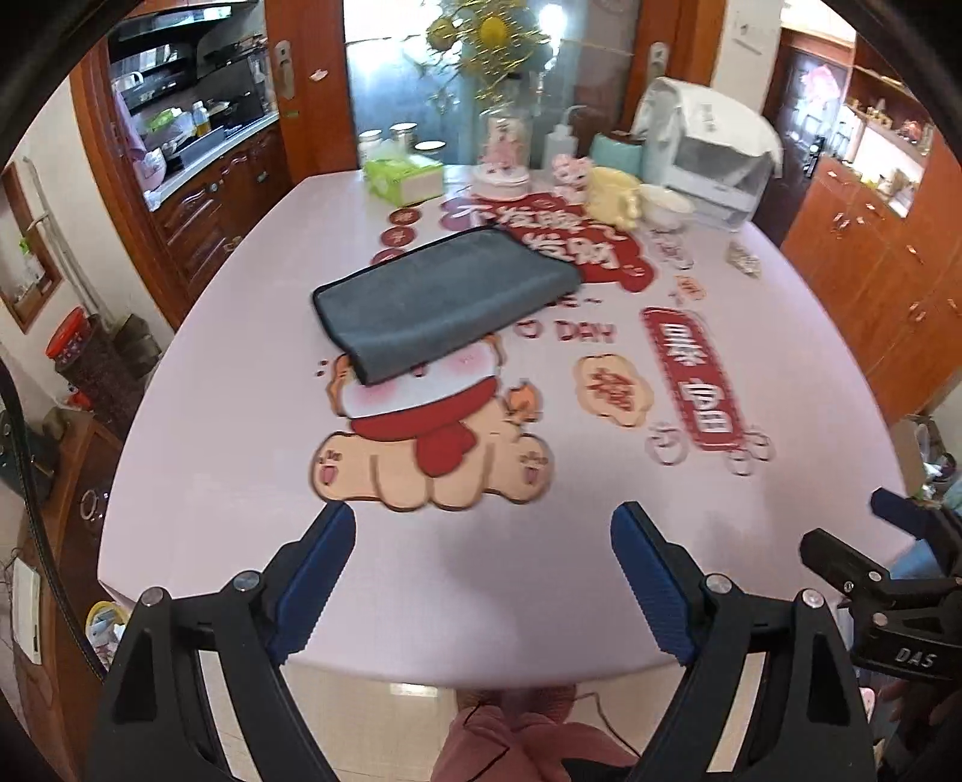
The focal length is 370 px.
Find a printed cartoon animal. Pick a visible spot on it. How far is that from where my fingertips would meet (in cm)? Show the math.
Where the fingertips would meet: pixel (478, 504), depth: about 13.1 cm
Printed cartoon animal: pixel (436, 432), depth: about 33.0 cm
Ahead = object depth - fingertip depth = 33.0 - 13.1 = 19.9 cm
Right of the fingertips: about -3.8 cm
Down from the fingertips: about -1.3 cm
Straight-line distance = sqrt(ahead^2 + right^2 + down^2) = sqrt(19.9^2 + (-3.8)^2 + (-1.3)^2) = 20.3 cm
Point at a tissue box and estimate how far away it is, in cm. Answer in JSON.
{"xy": [409, 180], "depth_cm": 53.3}
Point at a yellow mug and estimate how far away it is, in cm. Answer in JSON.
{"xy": [612, 191], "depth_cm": 50.1}
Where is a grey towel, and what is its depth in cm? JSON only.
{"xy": [402, 313], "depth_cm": 39.4}
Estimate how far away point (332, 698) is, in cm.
70.6
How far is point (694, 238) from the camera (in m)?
0.581
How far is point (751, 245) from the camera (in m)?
0.612
